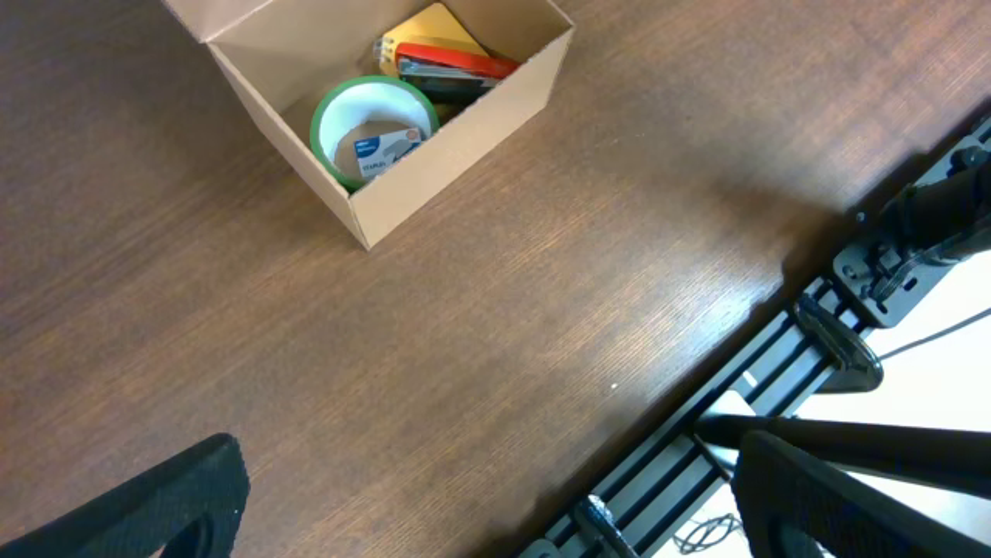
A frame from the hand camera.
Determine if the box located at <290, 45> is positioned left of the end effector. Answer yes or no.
Yes.
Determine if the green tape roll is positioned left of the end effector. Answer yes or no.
Yes.
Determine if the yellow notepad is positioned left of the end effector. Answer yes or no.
Yes.
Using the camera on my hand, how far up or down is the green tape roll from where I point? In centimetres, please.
2.9 centimeters up.
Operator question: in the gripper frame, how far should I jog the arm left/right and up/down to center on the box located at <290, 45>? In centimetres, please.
14.4 centimeters left / 6.6 centimeters up.
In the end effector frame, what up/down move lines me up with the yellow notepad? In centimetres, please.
7.6 centimeters up.
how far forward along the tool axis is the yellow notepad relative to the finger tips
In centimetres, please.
Roughly 38.9 centimeters.
